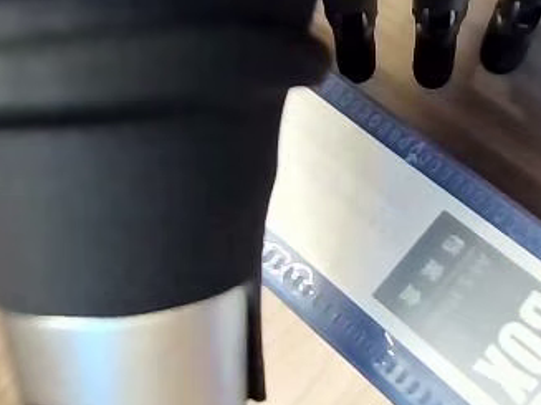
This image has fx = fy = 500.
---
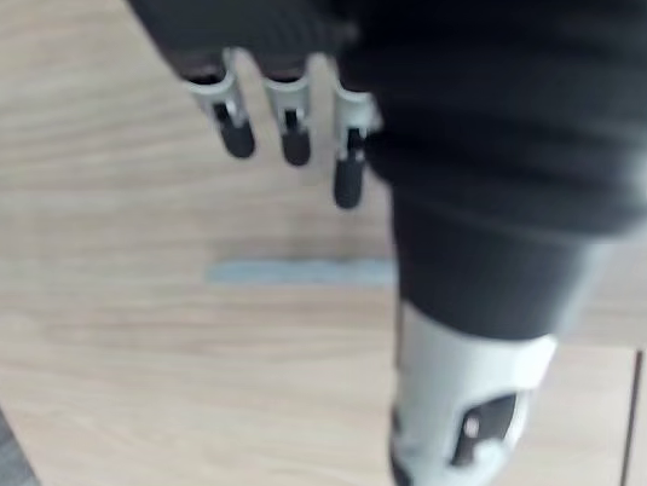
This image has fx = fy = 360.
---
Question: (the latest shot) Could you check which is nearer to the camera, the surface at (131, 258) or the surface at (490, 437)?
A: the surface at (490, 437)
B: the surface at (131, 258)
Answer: A

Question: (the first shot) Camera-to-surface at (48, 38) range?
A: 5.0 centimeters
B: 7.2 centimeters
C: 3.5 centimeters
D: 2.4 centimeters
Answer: A

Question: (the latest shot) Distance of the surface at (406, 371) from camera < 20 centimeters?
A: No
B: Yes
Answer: B

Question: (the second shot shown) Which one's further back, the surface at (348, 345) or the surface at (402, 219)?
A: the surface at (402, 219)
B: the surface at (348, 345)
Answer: B

